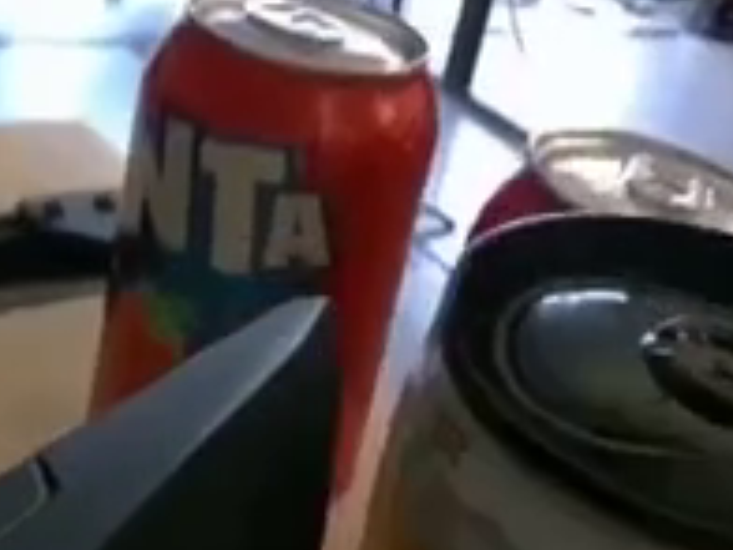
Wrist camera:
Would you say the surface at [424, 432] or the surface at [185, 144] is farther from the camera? the surface at [185, 144]
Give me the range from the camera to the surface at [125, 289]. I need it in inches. 11.1in
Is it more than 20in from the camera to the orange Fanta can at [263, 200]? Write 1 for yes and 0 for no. 0
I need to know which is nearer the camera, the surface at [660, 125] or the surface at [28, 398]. the surface at [28, 398]
